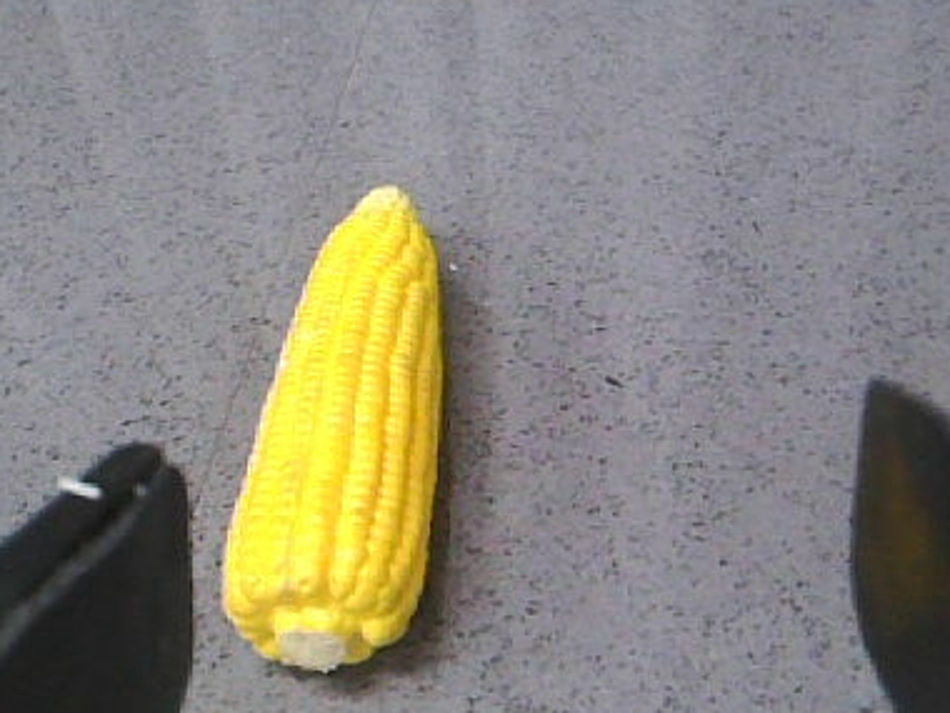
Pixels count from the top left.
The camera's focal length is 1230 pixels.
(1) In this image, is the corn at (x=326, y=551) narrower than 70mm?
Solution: Yes.
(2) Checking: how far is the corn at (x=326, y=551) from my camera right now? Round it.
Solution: 0.30m.
